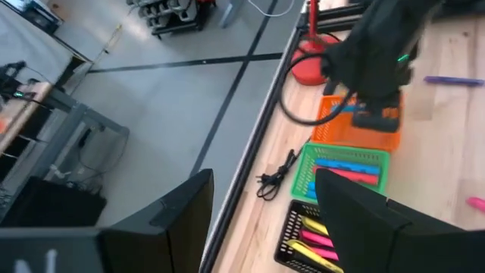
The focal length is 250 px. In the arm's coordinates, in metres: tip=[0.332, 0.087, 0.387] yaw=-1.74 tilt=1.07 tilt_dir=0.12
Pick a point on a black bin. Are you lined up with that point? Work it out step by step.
Black bin: at (304, 235)
Spot straight below the gripper: below the picture
Error right in the picture ≈ -0.087 m
Error up in the picture ≈ 0.083 m
Picture right, in the arm's axes = (cos(yaw), sin(yaw)) = (cos(-1.74), sin(-1.74)) = (-0.168, -0.986)
Picture up, in the arm's axes = (-sin(yaw), cos(yaw)) = (0.986, -0.168)
Move = error right · picture right + error up · picture up = -0.087 · (-0.168, -0.986) + 0.083 · (0.986, -0.168) = (0.096, 0.072) m
Target = tip + move = (0.332, 0.087) + (0.096, 0.072) = (0.428, 0.159) m
Distance to move = √(0.096² + 0.072²) = 0.120 m
Lined up (within 0.02 m)? 0.120 ≥ 0.02, so no
